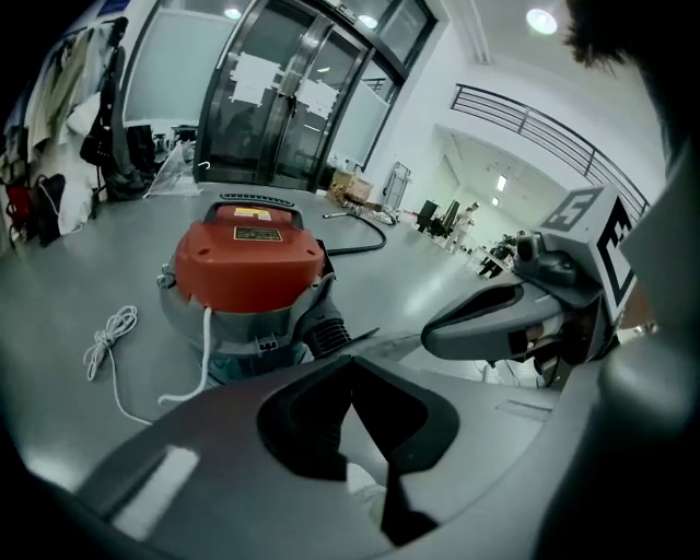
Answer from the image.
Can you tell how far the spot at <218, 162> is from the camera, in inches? It's about 52.2 in away.
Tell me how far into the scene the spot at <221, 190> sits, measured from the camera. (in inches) The depth is 52.2 in.
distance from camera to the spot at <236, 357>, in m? Estimated at 0.177 m.
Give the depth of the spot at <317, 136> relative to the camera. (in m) Maybe 1.872 m.
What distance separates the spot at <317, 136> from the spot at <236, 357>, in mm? Roughly 2717 mm in a straight line.
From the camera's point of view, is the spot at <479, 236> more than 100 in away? yes
